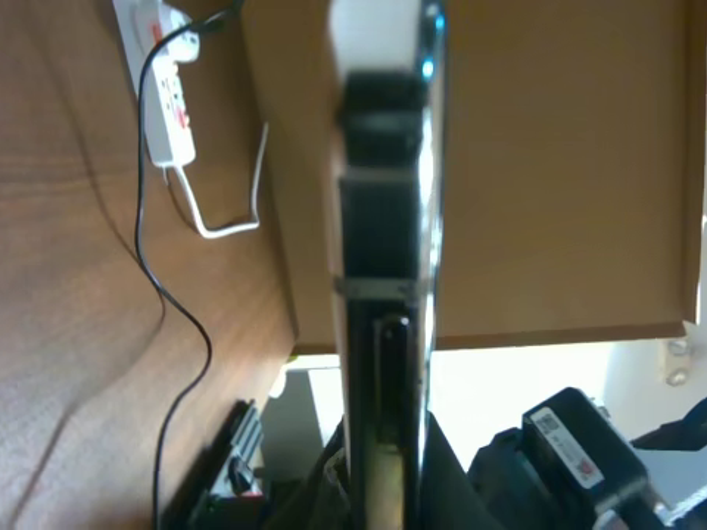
Query: Give an estimate of the distance between the surface at x=189, y=293 and the phone at pixel x=386, y=295. Answer in metres. Answer in JSON.
Result: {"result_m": 0.550}
Query: Give me the direct distance from the socket at pixel x=167, y=102 to the wooden table at pixel x=59, y=295. Answer in metres. Answer in JSON.
Result: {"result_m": 0.235}
Query: Distance of the wooden table at pixel x=59, y=295 from the lens, in metres? Answer in JSON.
Result: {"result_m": 0.371}
Query: Of the two, the charger at pixel x=208, y=342 and the phone at pixel x=386, y=295, which is closest to the camera? Answer in JSON.
Result: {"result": "phone"}
Query: Out of the surface at x=637, y=121 and the socket at pixel x=167, y=102, which one is the farther away? Answer in JSON.
Result: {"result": "surface at x=637, y=121"}
Query: I need to know if the surface at x=189, y=293 is closer than 1m to the camera. Answer in JSON.
Result: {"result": true}
Query: How far is the surface at x=173, y=22 from where the picture was taken, in metres? Answer in JSON.
Result: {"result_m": 0.472}
